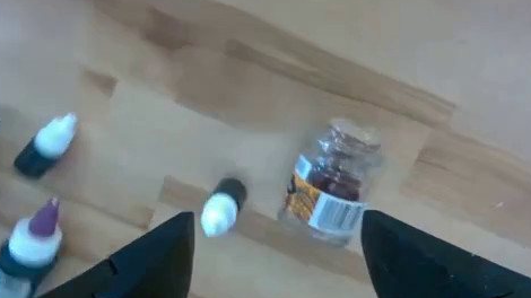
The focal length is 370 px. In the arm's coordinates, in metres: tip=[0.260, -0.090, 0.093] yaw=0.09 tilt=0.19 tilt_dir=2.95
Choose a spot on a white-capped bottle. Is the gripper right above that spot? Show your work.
White-capped bottle: at (224, 207)
Where the gripper would land: (302, 158)
Offset right in the image ≈ -0.037 m
Offset up in the image ≈ -0.025 m
Image right, in the arm's axes = (cos(yaw), sin(yaw)) = (cos(0.09), sin(0.09)) = (0.996, 0.090)
Image up, in the arm's axes = (-sin(yaw), cos(yaw)) = (-0.090, 0.996)
Move = offset right × image right + offset up × image up = -0.037 × (0.996, 0.090) + (-0.025) × (-0.090, 0.996) = (-0.035, -0.028) m
Goal = tip + move = (0.260, -0.090) + (-0.035, -0.028) = (0.225, -0.118) m
Distance to move = √((-0.035)² + (-0.028)²) = 0.045 m
Lined up (within 0.02 m)? 0.045 ≥ 0.02, so no
